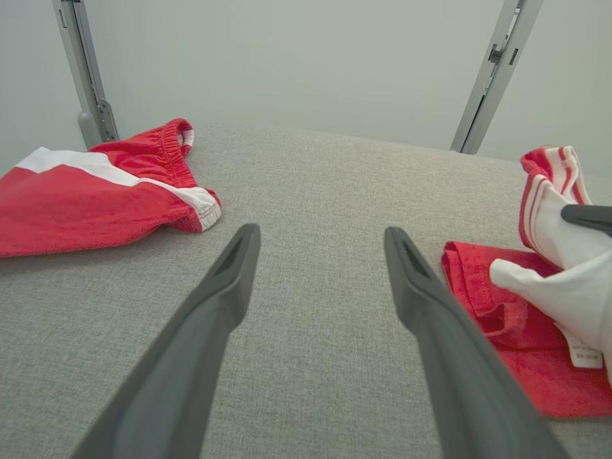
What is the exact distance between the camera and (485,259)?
0.242 m

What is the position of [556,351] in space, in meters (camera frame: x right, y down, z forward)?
(0.165, 0.081, 0.198)

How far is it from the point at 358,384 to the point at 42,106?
0.793m

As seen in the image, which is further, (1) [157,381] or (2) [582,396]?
(2) [582,396]

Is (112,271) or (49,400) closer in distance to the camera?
(49,400)

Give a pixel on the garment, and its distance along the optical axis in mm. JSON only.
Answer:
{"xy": [517, 332], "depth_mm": 197}

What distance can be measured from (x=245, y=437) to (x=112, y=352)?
94 millimetres

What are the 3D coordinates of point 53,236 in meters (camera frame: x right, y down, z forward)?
(-0.176, 0.005, 0.215)

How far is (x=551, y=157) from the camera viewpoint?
0.632ft

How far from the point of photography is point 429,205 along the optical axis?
322mm

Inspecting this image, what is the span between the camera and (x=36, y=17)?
0.564m

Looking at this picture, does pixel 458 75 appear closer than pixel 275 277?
No

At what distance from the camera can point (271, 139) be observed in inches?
16.89

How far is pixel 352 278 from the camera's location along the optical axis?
240 mm

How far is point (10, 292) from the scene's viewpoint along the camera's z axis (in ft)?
0.686

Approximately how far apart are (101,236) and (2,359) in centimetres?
8.9

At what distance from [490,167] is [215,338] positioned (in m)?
0.464

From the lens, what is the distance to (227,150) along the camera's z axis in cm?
38.9
